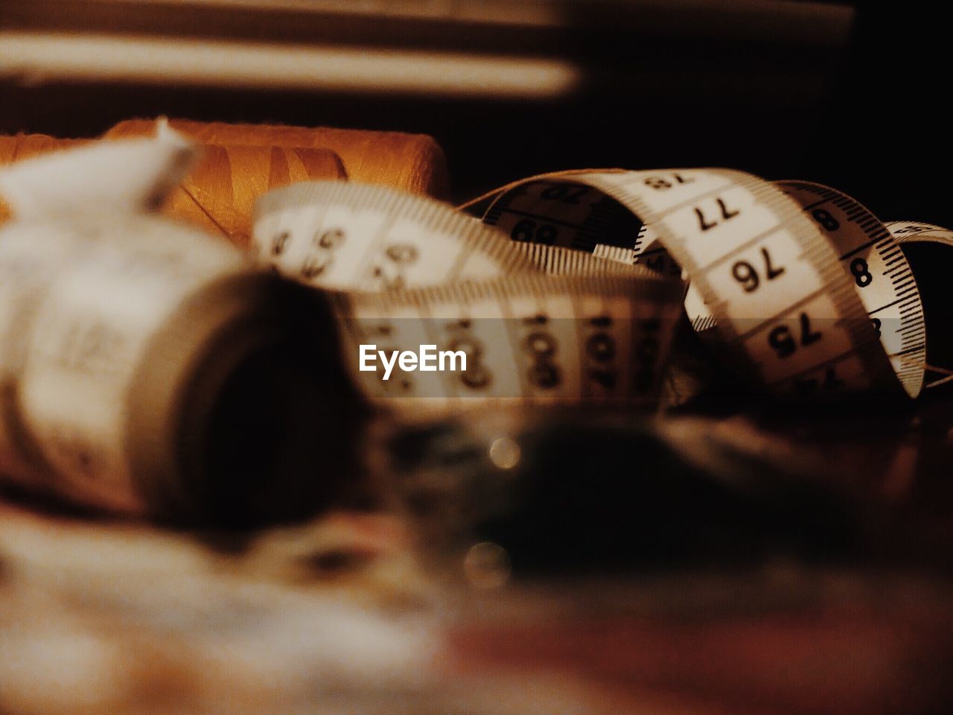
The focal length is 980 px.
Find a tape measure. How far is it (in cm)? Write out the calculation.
Location: (673, 226)
Endpoints: (258, 231), (921, 302)
Span in the image = sqrt((921 - 258)^2 + (302 - 231)^2) = 667 px
Real span ≈ 10.5 cm
Distance = focal length * real span / span in the image = 980 * 10.5 / 667 = 15.4 cm
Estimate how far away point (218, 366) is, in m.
0.098
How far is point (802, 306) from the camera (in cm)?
15.1
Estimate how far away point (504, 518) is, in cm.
10.4
